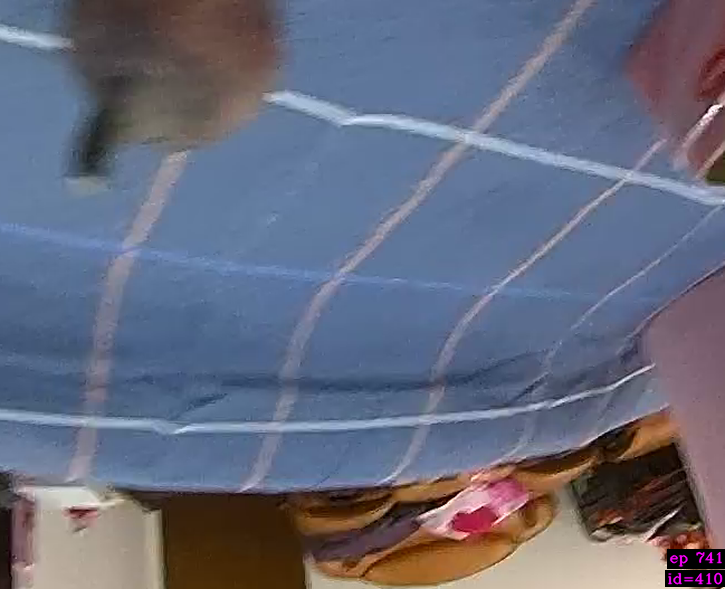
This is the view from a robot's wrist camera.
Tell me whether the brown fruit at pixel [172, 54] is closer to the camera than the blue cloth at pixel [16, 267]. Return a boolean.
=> True
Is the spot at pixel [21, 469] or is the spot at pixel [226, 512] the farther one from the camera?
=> spot at pixel [226, 512]
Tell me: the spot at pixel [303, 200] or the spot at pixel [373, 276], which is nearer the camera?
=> spot at pixel [303, 200]
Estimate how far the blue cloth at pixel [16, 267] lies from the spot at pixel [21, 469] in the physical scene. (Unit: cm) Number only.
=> 10.9
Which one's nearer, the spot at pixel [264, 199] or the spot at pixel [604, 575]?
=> spot at pixel [264, 199]
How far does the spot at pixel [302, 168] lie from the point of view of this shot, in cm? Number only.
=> 22.0
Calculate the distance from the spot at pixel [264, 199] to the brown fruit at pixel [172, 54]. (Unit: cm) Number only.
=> 11.3
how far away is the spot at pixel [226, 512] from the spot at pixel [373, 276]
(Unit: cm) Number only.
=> 427.2
